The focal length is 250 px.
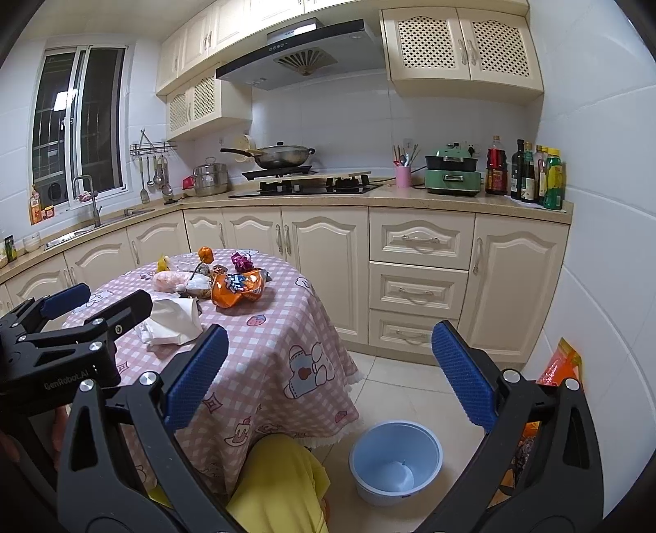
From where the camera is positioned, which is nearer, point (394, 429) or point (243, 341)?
point (243, 341)

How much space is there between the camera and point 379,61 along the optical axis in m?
1.100

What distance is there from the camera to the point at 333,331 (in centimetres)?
55.7

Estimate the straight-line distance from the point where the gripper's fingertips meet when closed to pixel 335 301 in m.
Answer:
1.056

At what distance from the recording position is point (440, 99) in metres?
1.125

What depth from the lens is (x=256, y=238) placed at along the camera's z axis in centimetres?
123.5

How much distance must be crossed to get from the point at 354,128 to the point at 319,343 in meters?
1.355

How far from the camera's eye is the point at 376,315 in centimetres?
109.9

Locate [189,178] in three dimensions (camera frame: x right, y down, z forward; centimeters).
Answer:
(-117.1, -61.5, 182.5)

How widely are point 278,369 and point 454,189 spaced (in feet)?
2.971

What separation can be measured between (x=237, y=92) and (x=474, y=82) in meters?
1.508

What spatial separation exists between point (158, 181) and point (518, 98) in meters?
2.542

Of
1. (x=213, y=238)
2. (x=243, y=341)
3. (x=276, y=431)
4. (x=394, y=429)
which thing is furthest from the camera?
(x=213, y=238)

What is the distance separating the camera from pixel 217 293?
36.8 cm

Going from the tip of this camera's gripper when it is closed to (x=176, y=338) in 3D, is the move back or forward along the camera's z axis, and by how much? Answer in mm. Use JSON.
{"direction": "forward", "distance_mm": 157}

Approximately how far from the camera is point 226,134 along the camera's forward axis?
1795 mm

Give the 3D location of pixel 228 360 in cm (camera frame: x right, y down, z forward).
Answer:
(-12.3, 13.1, 27.1)

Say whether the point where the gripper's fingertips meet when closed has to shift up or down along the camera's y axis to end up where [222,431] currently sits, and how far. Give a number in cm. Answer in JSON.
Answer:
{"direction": "down", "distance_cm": 18.6}

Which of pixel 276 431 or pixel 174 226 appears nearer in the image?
pixel 276 431

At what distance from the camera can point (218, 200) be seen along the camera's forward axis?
1287 mm

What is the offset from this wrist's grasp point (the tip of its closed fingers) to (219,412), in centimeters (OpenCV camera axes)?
(-13.0, 15.0, 10.3)

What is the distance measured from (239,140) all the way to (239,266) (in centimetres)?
158.6

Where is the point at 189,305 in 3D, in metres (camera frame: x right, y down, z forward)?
(-0.188, 0.071, 0.299)

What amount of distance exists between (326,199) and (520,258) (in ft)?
2.641

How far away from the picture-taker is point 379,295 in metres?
1.057

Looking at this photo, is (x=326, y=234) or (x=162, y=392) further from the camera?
(x=326, y=234)

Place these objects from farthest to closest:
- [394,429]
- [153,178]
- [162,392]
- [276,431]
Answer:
1. [153,178]
2. [394,429]
3. [276,431]
4. [162,392]
